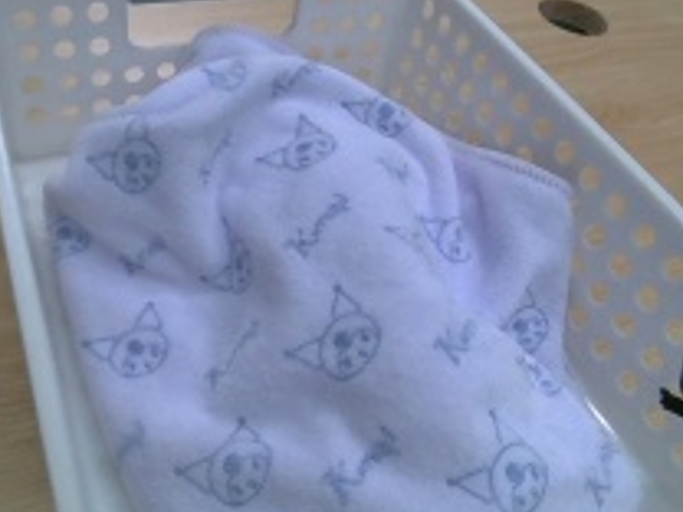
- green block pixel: Not in view.
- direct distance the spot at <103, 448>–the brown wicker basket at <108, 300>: No brown wicker basket in this image.
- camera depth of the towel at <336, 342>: 22.0 centimeters.
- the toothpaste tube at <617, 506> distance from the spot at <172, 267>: Not in this picture.
